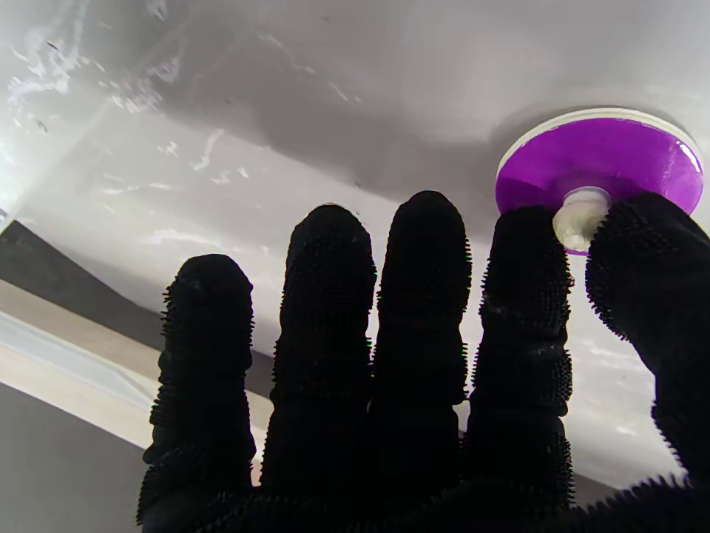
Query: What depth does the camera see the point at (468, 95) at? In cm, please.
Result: 8.7 cm
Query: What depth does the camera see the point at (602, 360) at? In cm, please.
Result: 17.1 cm
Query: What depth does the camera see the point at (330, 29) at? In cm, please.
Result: 8.8 cm
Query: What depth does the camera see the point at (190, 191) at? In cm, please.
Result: 18.4 cm
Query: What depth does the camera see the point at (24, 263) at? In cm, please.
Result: 53.6 cm
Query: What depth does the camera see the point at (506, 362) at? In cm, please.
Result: 9.2 cm
